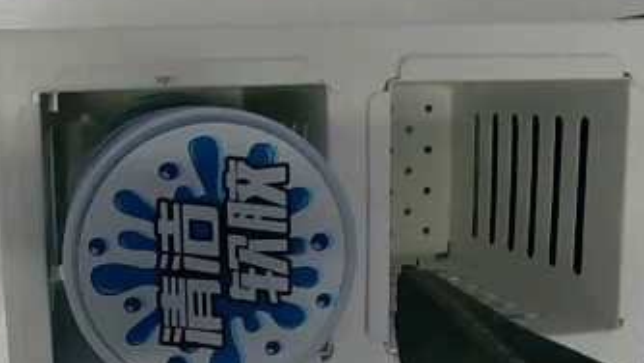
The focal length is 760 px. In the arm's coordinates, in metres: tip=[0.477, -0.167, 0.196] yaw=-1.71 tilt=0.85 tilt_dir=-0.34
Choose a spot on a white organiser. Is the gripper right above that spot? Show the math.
White organiser: at (492, 149)
Where the gripper would land: (176, 270)
Offset right in the image ≈ 0.138 m
Offset up in the image ≈ 0.026 m
Image right, in the arm's axes = (cos(yaw), sin(yaw)) = (cos(-1.71), sin(-1.71)) = (-0.139, -0.990)
Image up, in the arm's axes = (-sin(yaw), cos(yaw)) = (0.990, -0.139)
Move = offset right × image right + offset up × image up = 0.138 × (-0.139, -0.990) + 0.026 × (0.990, -0.139) = (0.007, -0.140) m
Goal = tip + move = (0.477, -0.167) + (0.007, -0.140) = (0.484, -0.307) m
Length of the move = √(0.007² + (-0.140)²) = 0.140 m
Lined up (within 0.02 m)? 0.140 ≥ 0.02, so no
